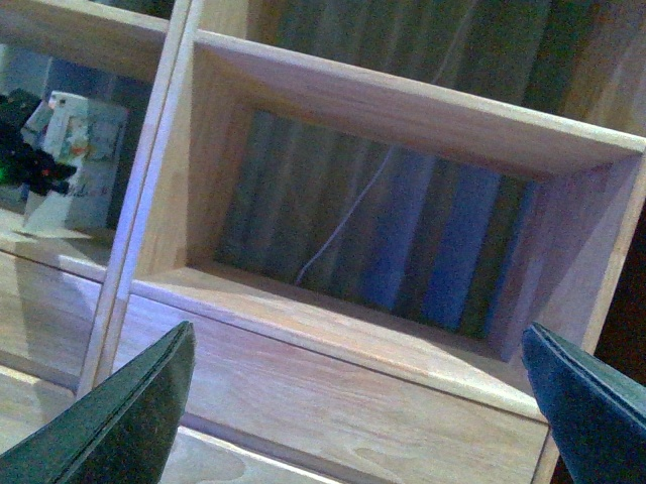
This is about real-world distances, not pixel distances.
[INFO] pixel (383, 327) to pixel (435, 212) dist: 33.5 cm
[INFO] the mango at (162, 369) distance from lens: Mango not visible
[INFO] the dark striped curtain at (444, 242) depth value: 87.8 cm
